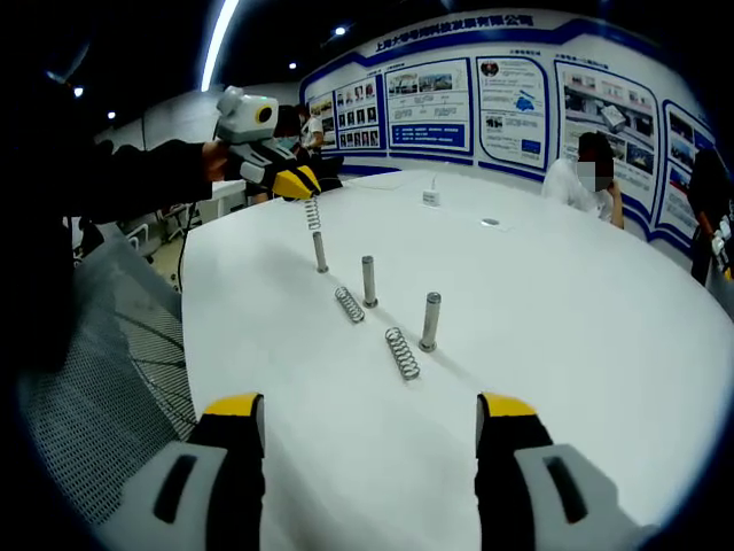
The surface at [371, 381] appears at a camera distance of 0.186 m.
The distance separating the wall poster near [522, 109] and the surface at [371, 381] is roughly 2.273 m.
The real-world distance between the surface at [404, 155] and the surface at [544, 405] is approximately 2.995 m.
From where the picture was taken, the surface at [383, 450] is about 0.135 m away.
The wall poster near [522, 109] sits 1.320 m from the camera.
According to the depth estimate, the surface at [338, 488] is 0.112 m from the camera.
